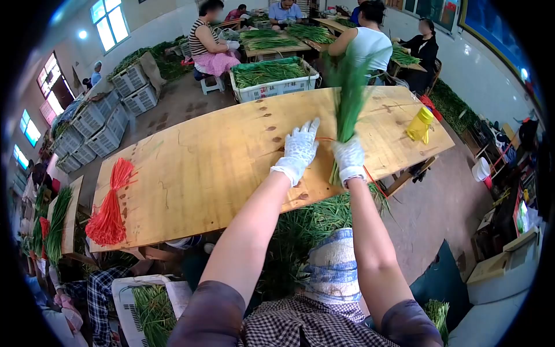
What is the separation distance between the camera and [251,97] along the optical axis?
125.0cm

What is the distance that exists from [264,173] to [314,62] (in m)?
1.39

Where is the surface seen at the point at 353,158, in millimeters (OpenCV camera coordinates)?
(166, -42, 375)

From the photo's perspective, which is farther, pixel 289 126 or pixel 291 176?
pixel 289 126

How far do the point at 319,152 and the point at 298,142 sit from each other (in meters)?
0.11

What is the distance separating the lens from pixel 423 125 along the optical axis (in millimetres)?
517

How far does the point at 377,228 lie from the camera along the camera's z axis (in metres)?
0.30

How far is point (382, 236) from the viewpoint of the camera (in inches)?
11.32

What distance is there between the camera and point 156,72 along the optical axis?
1.88 m

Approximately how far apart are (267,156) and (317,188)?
0.555 feet

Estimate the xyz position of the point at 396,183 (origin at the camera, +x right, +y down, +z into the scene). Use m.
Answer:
(0.727, 0.038, 0.940)

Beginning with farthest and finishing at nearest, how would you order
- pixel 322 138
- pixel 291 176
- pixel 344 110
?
pixel 322 138 > pixel 344 110 > pixel 291 176

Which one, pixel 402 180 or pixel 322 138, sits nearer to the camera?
pixel 322 138

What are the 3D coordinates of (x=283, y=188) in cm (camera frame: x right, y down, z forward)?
(0.6, 2.3, 35.4)

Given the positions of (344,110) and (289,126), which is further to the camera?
(289,126)

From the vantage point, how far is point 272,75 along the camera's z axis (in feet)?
4.49

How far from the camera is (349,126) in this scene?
0.41 metres

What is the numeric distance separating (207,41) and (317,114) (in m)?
1.51

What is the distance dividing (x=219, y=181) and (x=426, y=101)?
2.21 m

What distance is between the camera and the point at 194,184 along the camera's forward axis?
1.541 feet

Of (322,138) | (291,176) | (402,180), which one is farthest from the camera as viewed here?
(402,180)

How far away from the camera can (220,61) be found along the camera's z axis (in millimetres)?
1436

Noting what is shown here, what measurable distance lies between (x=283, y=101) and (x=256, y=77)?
0.95 metres
